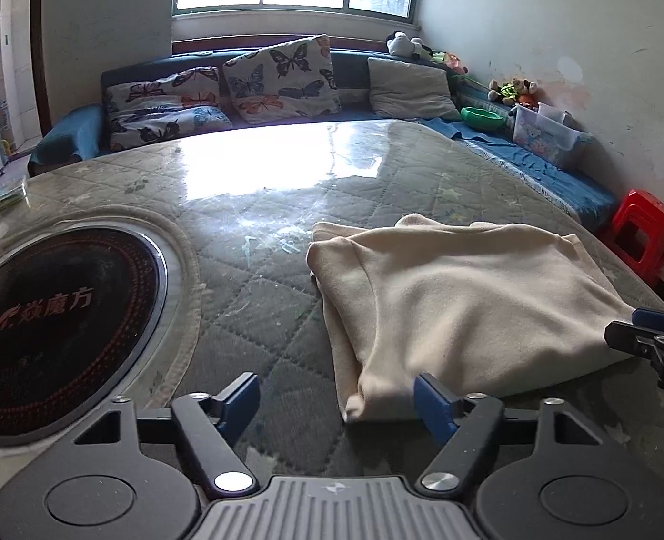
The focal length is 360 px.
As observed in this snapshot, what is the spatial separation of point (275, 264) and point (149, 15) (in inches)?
80.26

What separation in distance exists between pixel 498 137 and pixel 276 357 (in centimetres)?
211.2

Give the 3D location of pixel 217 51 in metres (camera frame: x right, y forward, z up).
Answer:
(-0.661, 1.705, 1.275)

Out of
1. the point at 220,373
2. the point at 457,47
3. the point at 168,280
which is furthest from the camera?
the point at 457,47

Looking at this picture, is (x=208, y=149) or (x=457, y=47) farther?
(x=457, y=47)

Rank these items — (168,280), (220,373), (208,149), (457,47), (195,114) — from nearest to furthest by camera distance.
(220,373) → (168,280) → (208,149) → (195,114) → (457,47)

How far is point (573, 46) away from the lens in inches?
56.99

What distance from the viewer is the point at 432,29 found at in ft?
8.068

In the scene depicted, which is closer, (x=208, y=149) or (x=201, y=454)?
(x=201, y=454)

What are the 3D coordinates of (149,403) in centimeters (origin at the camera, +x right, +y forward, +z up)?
(-10.0, 16.5, -7.1)

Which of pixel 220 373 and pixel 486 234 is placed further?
pixel 486 234

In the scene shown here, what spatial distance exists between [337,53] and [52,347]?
218.4 centimetres

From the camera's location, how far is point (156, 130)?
1389 millimetres

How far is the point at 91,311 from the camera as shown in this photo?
0.726ft

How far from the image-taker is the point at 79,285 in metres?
0.241

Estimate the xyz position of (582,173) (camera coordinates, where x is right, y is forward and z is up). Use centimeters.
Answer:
(145.5, 164.6, 59.4)

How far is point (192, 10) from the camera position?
195.9cm

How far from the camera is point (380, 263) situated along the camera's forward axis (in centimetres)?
22.5

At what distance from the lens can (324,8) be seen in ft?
7.654

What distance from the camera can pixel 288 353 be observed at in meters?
0.204

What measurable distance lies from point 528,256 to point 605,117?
2.007m

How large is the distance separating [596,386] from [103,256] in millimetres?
415

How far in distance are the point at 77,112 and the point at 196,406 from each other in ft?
6.169
